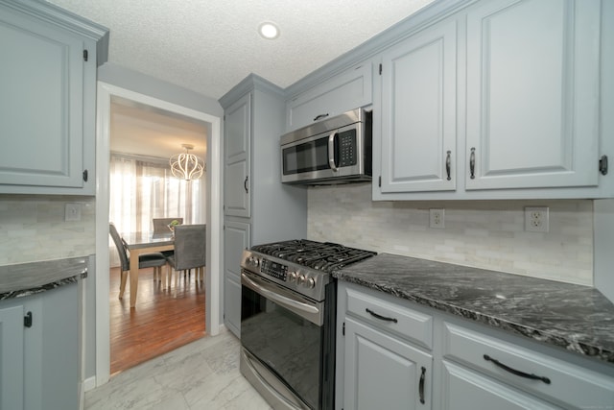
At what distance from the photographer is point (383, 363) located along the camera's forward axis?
101 centimetres

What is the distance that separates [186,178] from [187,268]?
1.59 m

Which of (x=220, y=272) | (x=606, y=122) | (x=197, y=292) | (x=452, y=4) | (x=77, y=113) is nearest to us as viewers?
(x=606, y=122)

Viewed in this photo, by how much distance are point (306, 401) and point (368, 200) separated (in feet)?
4.40

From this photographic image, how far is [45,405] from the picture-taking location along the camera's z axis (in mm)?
1045

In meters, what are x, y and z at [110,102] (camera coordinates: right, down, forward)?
(-1.52, -0.80, 1.72)

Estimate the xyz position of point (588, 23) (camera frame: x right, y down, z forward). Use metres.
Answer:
(1.01, -0.65, 0.80)

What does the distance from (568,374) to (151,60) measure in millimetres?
2634

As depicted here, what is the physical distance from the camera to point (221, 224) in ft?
7.39

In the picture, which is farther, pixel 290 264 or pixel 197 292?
pixel 197 292

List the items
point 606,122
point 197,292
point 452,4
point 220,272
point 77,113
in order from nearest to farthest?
point 606,122, point 452,4, point 77,113, point 220,272, point 197,292

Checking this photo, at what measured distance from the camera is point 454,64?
108cm

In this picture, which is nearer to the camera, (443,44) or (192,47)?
(443,44)

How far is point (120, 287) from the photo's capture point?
3.09 meters

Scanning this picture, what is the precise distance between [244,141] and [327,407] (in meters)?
1.92

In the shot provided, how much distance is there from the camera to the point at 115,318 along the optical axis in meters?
2.44

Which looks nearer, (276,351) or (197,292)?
(276,351)

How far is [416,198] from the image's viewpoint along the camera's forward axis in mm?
1222

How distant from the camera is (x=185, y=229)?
296 cm

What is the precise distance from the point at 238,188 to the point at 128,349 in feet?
5.63

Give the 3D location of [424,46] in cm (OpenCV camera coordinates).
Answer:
(62, -84, 117)

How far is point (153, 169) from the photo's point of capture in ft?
16.0

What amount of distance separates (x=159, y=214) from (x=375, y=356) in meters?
5.31
